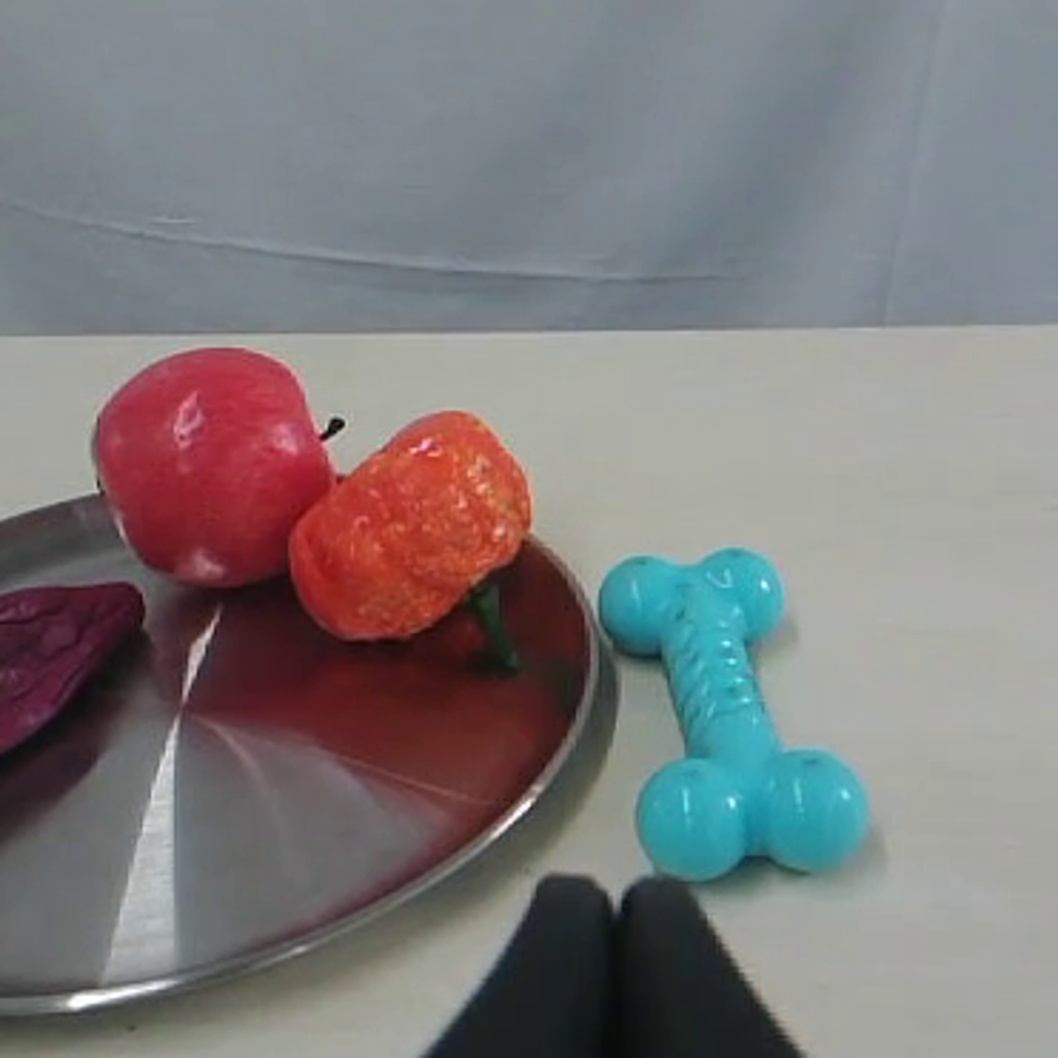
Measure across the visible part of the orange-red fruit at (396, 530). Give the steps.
Physical size ~ 7.3 cm
Edges: (300, 520), (524, 544)
Apparent size = sqrt((524 - 300)**2 + (544 - 520)**2) = 225 px
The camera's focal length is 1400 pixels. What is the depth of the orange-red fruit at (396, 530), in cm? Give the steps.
Distance = focal length * physical size / apparent size = 1400 * 7.3 / 225 = 45.4 cm
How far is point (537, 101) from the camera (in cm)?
97.6
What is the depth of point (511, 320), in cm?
107.1
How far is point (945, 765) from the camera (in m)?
0.41
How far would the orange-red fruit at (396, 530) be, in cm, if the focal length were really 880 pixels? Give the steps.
Distance = focal length * physical size / apparent size = 880 * 7.3 / 225 = 28.6 cm
